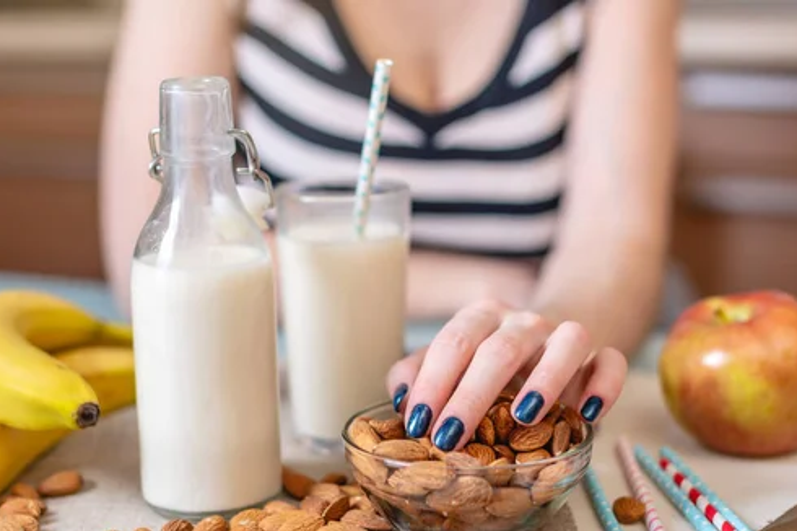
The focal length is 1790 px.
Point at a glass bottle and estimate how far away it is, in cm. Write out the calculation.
Location: (205, 318)
Opposite edges: (195, 80), (209, 510)
Size in the image = sqrt((209 - 195)**2 + (510 - 80)**2) = 430 px
Actual size ~ 21.6 cm
Depth = focal length * actual size / size in the image = 1790 * 21.6 / 430 = 89.9 cm
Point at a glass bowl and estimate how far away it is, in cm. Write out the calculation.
Location: (466, 491)
Opposite edges: (355, 478), (570, 494)
Size in the image = sqrt((570 - 355)**2 + (494 - 478)**2) = 216 px
Actual size ~ 10.1 cm
Depth = focal length * actual size / size in the image = 1790 * 10.1 / 216 = 83.7 cm
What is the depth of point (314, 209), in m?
1.02
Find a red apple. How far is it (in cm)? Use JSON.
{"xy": [750, 373], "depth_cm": 97.7}
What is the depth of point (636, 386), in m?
1.11
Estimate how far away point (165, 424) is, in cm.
91.0
